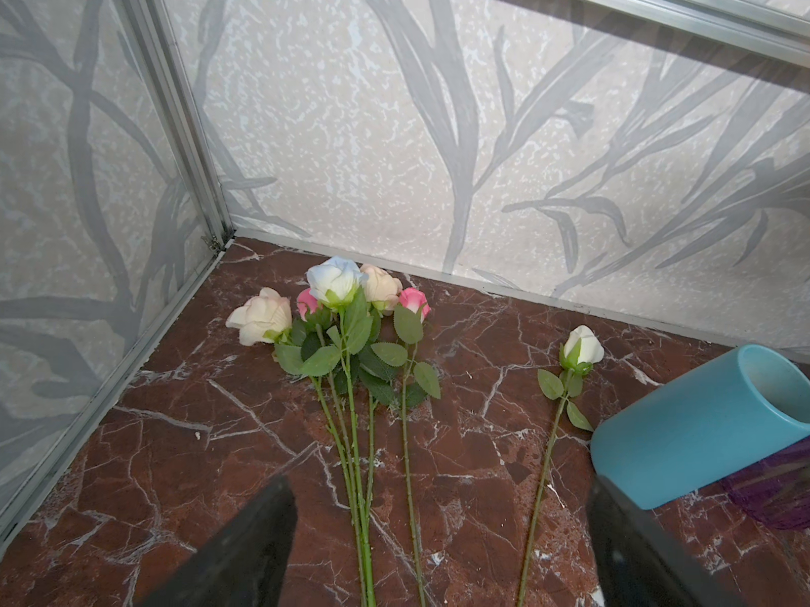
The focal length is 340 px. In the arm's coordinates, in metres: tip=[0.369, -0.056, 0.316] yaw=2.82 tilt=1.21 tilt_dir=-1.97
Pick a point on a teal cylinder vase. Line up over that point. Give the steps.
Teal cylinder vase: at (743, 405)
Spot straight below the gripper: (369, 592)
Gap right in the picture ≈ 0.273 m
Gap up in the picture ≈ 0.098 m
Picture right, in the arm's axes = (cos(yaw), sin(yaw)) = (cos(2.82), sin(2.82)) = (-0.949, 0.316)
Picture up, in the arm's axes = (-sin(yaw), cos(yaw)) = (-0.316, -0.949)
Move = gap right × picture right + gap up × picture up = 0.273 × (-0.949, 0.316) + 0.098 × (-0.316, -0.949) = (-0.290, -0.007) m
New position = tip + move = (0.369, -0.056) + (-0.290, -0.007) = (0.079, -0.063) m
Distance to move = √((-0.290)² + (-0.007)²) = 0.290 m
Lined up already (within 0.02 m)? 0.290 ≥ 0.02, so no
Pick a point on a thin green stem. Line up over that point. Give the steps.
Thin green stem: at (564, 397)
Spot straight below the gripper: (369, 592)
Gap right in the picture ≈ 0.243 m
Gap up in the picture ≈ 0.201 m
Picture right, in the arm's axes = (cos(yaw), sin(yaw)) = (cos(2.82), sin(2.82)) = (-0.949, 0.316)
Picture up, in the arm's axes = (-sin(yaw), cos(yaw)) = (-0.316, -0.949)
Move = gap right × picture right + gap up × picture up = 0.243 × (-0.949, 0.316) + 0.201 × (-0.316, -0.949) = (-0.294, -0.114) m
New position = tip + move = (0.369, -0.056) + (-0.294, -0.114) = (0.075, -0.170) m
Distance to move = √((-0.294)² + (-0.114)²) = 0.315 m
Lined up already (within 0.02 m)? 0.315 ≥ 0.02, so no
